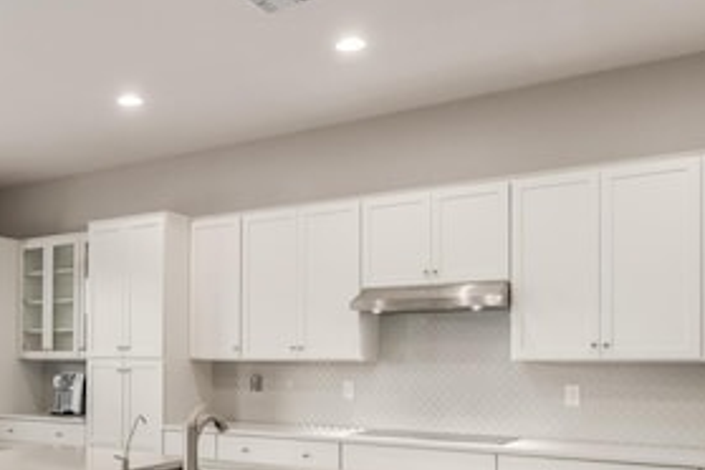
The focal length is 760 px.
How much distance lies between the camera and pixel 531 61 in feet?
15.3

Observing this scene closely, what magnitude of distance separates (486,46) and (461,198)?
2.79 ft

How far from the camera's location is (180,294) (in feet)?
18.1

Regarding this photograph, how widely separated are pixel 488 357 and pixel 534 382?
297mm

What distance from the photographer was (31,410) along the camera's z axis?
248 inches

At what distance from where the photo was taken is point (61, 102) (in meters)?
4.77

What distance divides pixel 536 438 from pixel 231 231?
2.43 meters

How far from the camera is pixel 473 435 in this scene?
4775 mm

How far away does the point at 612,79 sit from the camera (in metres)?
4.87

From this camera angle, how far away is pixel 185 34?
3.94m

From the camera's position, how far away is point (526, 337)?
178 inches

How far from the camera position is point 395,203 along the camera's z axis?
16.2 ft

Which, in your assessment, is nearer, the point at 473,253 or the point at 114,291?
the point at 473,253

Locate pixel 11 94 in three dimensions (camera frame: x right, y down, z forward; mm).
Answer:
(-2119, -881, 4566)

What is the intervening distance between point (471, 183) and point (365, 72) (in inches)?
35.3

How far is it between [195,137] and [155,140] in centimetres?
32

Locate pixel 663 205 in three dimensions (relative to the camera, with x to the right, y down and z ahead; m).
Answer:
(1.53, -0.11, 4.36)

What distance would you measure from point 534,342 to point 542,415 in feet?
1.69

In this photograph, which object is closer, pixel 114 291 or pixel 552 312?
pixel 552 312

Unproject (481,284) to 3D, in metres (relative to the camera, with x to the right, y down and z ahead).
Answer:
(0.70, 0.31, 4.62)
